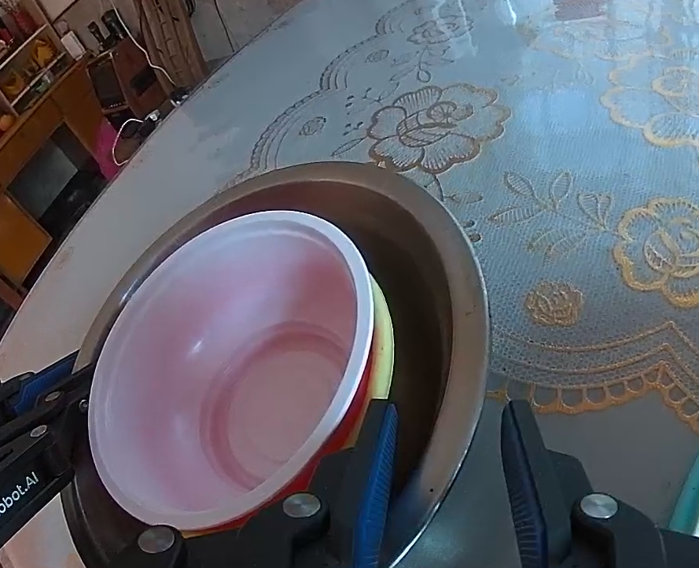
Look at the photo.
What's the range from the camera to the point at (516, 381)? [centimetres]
roughly 16.1 centimeters
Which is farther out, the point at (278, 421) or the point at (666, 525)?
the point at (278, 421)
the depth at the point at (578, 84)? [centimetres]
roughly 24.6 centimeters
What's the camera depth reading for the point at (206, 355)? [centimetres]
roughly 19.9 centimeters
